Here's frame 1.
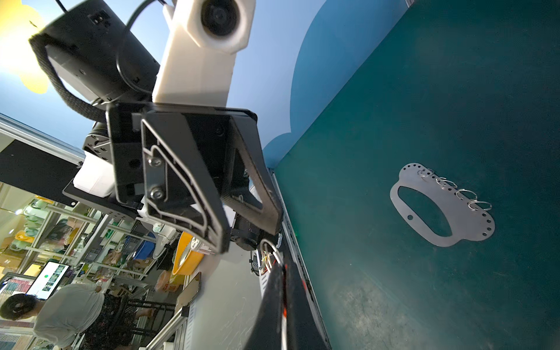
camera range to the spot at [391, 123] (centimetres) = 45
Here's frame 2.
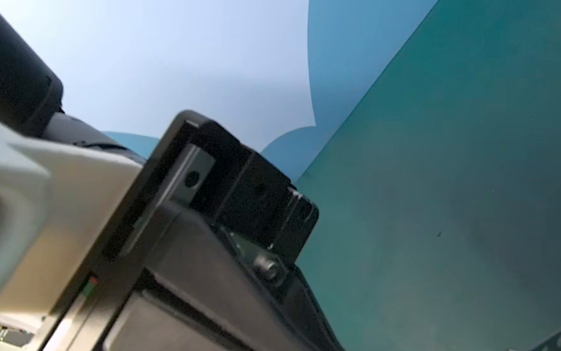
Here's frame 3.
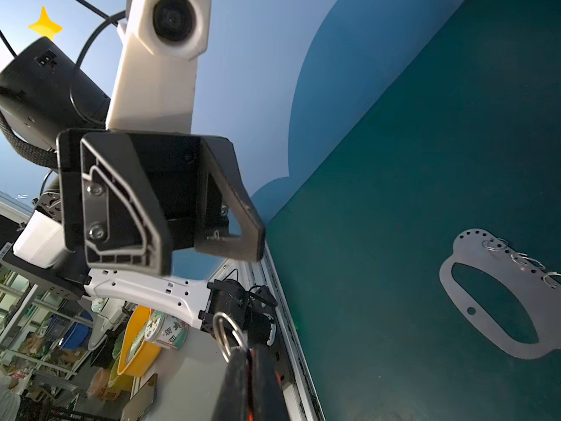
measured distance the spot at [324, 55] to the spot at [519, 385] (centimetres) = 61
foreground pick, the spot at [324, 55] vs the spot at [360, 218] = spot at [360, 218]
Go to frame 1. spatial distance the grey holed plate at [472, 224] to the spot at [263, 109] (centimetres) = 59
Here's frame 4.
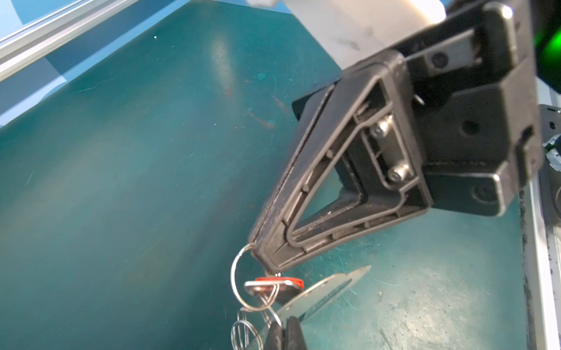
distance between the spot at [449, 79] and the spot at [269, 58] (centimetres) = 42
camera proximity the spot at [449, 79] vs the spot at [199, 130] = spot at [449, 79]
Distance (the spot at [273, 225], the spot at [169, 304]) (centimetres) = 19
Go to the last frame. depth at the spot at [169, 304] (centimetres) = 21
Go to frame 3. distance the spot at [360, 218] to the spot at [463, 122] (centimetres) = 21
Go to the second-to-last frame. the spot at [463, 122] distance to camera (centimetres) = 50
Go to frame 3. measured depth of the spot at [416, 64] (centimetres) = 66
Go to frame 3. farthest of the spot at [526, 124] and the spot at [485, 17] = spot at [485, 17]
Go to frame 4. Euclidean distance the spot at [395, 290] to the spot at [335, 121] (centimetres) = 20
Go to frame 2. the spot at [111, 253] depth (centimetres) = 15
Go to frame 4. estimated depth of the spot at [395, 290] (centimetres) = 22
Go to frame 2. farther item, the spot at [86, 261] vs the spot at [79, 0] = spot at [79, 0]
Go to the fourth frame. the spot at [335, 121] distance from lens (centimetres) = 9
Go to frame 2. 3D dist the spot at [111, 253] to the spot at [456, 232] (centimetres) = 25
